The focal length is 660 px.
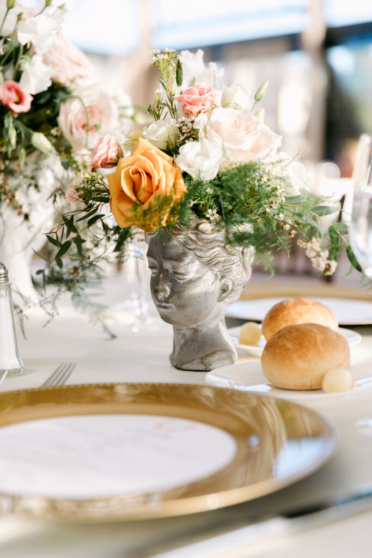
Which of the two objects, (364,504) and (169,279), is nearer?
(364,504)

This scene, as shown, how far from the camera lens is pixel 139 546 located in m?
0.44

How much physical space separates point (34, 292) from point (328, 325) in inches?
27.5

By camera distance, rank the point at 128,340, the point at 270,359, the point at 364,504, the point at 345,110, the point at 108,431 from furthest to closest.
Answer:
the point at 345,110 > the point at 128,340 > the point at 270,359 > the point at 108,431 > the point at 364,504

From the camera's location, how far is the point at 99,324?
134 cm

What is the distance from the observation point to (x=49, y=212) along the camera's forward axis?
1397mm

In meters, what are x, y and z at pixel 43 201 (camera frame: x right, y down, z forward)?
(-0.30, -0.16, 1.37)

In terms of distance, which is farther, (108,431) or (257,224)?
(257,224)

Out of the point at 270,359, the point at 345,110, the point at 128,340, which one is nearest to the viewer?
the point at 270,359

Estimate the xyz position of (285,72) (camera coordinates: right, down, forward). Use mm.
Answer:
(1258, -2624, 8367)

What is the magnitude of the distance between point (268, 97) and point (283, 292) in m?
7.44

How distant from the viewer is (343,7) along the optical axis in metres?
7.88

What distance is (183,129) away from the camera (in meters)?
0.86

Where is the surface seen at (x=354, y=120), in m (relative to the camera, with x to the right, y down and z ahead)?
(2.01, -1.89, 7.84)

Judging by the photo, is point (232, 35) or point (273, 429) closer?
point (273, 429)

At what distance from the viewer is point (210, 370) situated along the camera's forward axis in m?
0.97

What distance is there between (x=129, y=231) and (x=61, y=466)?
45 centimetres

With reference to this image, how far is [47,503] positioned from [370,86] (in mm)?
7994

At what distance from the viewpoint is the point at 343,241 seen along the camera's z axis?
96cm

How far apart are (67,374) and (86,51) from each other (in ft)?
28.9

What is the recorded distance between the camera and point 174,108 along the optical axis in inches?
36.2

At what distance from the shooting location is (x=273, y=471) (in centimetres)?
51

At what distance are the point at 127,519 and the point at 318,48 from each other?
27.5 ft
